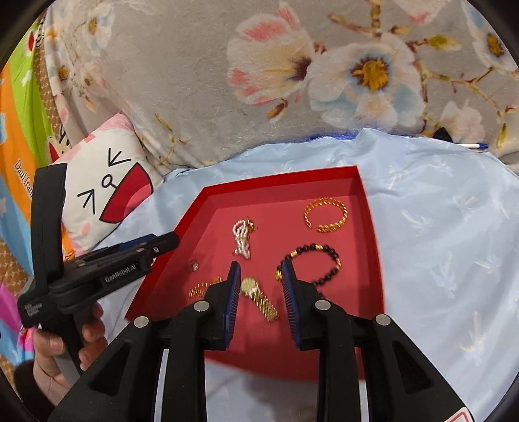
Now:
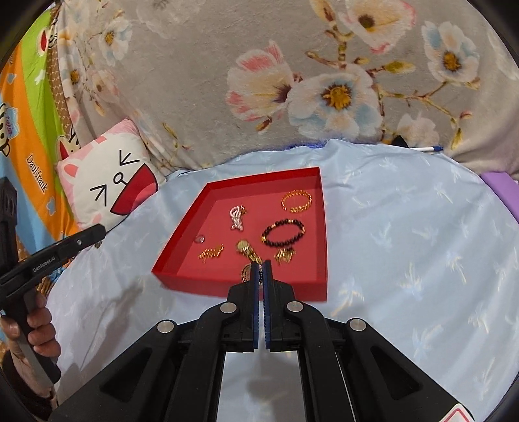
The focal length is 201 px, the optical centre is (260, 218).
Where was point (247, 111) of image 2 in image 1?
[256, 93]
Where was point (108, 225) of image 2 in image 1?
[99, 235]
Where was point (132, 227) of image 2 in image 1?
[123, 238]
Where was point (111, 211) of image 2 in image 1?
[100, 219]
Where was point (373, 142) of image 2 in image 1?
[413, 134]
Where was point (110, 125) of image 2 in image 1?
[102, 122]
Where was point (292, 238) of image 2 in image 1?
[321, 276]
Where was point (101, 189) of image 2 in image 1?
[89, 194]
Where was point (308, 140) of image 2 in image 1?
[334, 130]
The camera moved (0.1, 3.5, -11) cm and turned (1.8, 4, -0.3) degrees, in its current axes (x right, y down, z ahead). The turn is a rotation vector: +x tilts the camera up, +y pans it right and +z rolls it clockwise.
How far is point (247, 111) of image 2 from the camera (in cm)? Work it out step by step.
Match in image 1: (256, 93)
Lens distortion: too large to triangulate
Estimated depth: about 45.0 cm
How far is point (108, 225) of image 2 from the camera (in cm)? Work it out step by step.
Match in image 1: (99, 235)
Lens distortion: too large to triangulate
Estimated depth: about 50.1 cm
